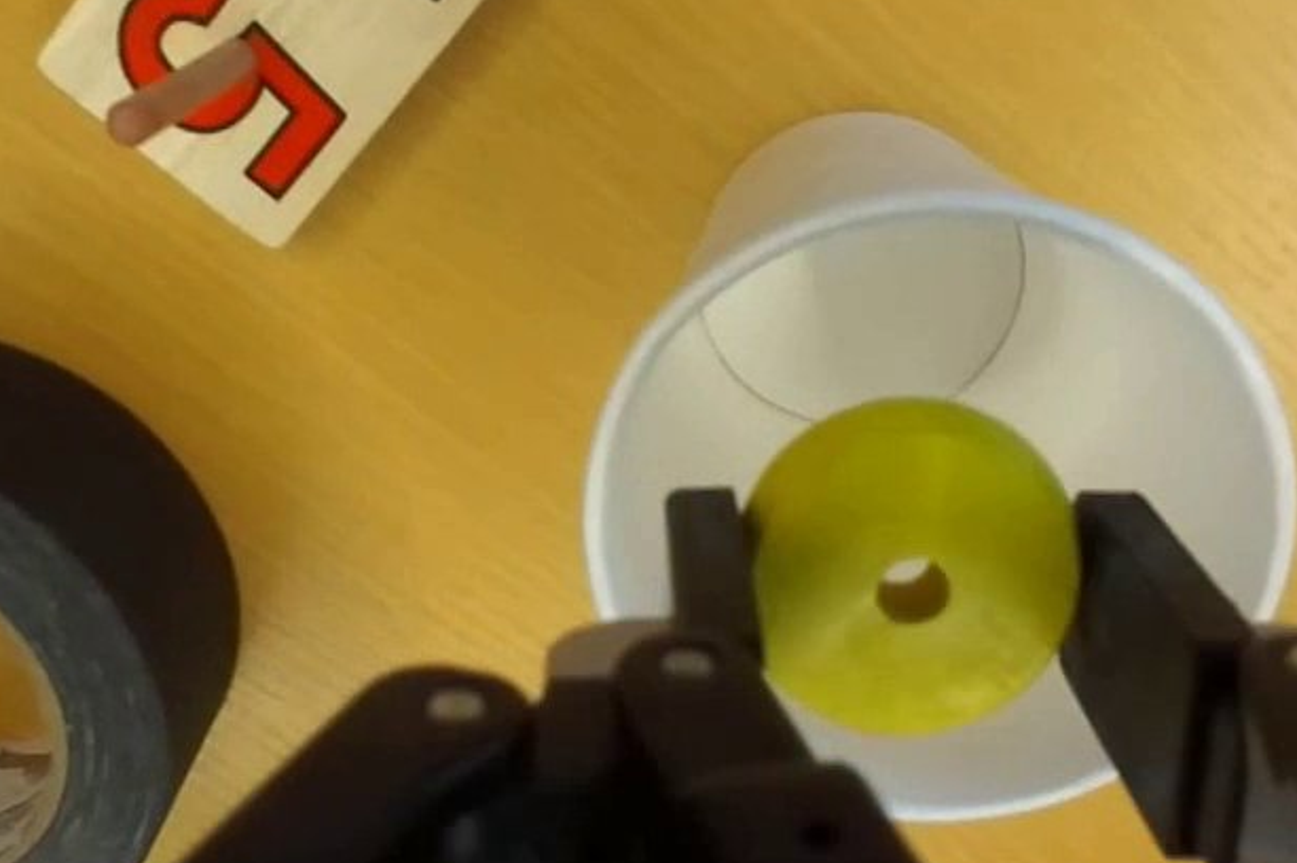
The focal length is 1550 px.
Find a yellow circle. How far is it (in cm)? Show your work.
Position in the image: (910, 521)
Edges: (901, 401), (929, 732)
Apparent size = √((929 − 901)² + (732 − 401)²) = 332 px
Real size ≈ 3.6 cm
Depth = focal length × real size ÷ apparent size = 1550 × 3.6 ÷ 332 = 16.8 cm
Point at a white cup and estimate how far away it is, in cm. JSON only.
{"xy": [891, 278], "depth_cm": 29.0}
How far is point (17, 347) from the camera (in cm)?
31.1
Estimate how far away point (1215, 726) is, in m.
0.132
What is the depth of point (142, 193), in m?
0.297
